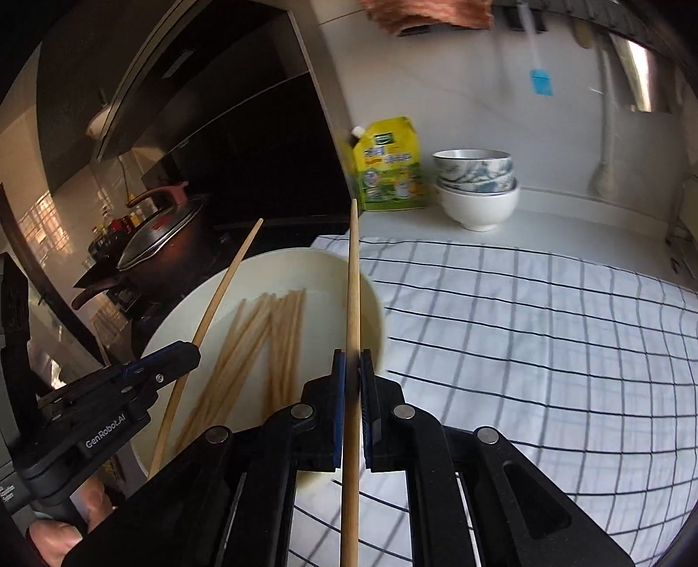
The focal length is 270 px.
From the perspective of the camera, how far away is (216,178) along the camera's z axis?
57.5 centimetres

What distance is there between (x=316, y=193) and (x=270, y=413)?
1.348ft

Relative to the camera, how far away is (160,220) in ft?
1.092

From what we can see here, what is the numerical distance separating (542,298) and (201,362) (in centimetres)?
41.7

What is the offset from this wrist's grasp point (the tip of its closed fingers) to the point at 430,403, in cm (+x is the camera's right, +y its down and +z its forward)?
(6.9, 5.6, 8.6)

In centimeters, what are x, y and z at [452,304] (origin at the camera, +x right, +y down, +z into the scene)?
(11.4, 0.8, 28.6)

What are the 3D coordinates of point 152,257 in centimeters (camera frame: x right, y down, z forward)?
(-28.3, -5.8, 30.6)

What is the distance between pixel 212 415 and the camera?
8.96 inches

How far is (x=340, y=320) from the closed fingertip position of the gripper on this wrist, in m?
0.154

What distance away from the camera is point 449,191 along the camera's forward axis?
33.1 centimetres

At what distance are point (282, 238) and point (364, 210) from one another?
176 millimetres

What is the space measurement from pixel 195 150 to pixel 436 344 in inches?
27.55

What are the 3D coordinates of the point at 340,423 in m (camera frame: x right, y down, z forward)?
(-0.003, 0.040, 0.079)

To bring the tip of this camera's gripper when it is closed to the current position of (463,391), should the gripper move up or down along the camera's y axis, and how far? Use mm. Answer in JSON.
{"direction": "down", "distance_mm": 47}

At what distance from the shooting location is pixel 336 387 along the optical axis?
3.69 inches

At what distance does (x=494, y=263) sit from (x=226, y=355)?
34.0 cm

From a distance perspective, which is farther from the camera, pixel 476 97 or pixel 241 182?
pixel 241 182

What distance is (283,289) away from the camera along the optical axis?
34.0 cm

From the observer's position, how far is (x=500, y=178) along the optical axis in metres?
0.286

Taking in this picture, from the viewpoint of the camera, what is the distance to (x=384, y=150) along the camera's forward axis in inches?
17.17

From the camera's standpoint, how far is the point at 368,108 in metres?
0.400

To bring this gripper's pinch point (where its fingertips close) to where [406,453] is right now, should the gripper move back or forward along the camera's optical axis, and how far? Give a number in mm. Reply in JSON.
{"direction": "back", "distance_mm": 62}

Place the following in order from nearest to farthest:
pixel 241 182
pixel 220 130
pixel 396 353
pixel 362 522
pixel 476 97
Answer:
pixel 362 522, pixel 396 353, pixel 476 97, pixel 220 130, pixel 241 182

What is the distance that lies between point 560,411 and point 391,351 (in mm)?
181

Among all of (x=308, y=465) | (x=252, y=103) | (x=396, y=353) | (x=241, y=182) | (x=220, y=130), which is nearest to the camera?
(x=308, y=465)

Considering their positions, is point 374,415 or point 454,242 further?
point 454,242

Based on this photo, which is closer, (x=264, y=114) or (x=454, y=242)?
(x=454, y=242)
